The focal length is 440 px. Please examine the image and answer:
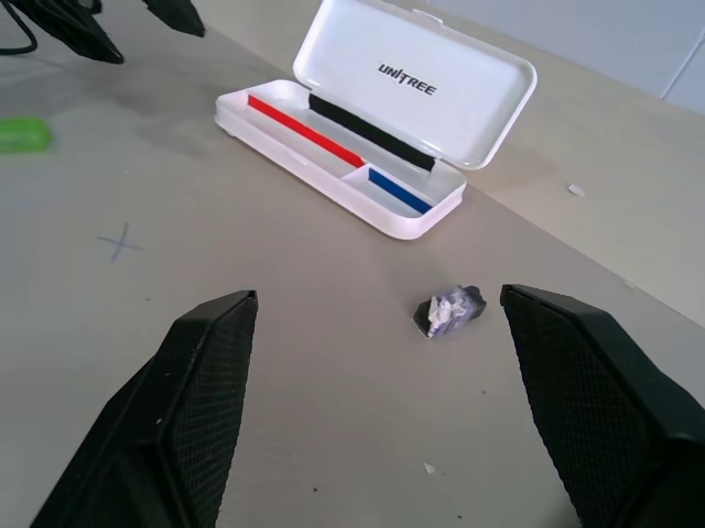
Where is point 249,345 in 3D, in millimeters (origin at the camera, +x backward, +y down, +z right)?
(-97, 18, -22)

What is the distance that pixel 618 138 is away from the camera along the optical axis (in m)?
0.445

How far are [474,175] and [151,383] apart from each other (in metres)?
0.333

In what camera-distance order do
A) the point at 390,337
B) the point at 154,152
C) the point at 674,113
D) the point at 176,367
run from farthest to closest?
1. the point at 674,113
2. the point at 154,152
3. the point at 390,337
4. the point at 176,367

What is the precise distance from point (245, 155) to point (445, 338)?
211 millimetres

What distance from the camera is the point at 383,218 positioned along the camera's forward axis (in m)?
0.287

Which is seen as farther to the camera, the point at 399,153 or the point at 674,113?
the point at 674,113

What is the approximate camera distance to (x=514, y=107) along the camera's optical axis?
31.6 centimetres

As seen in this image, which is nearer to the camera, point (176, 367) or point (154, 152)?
point (176, 367)

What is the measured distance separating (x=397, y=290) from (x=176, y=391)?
0.666 ft

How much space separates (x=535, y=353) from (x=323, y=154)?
0.293 metres

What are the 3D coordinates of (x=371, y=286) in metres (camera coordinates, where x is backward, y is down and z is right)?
(-0.258, 0.013, 0.015)

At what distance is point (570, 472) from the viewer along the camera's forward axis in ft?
0.238

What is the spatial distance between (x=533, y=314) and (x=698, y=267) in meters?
0.307

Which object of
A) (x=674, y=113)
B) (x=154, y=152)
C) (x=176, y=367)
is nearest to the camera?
(x=176, y=367)

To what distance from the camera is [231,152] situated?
340mm

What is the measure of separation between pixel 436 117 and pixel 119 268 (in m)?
0.262

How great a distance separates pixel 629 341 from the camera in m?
0.070

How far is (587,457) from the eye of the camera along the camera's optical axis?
0.068 meters

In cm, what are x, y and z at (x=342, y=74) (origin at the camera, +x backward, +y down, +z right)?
(-39.0, -17.2, -0.4)

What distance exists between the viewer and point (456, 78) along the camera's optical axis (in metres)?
0.340

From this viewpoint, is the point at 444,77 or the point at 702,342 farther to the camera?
the point at 444,77

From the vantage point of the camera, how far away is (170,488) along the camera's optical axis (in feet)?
0.198
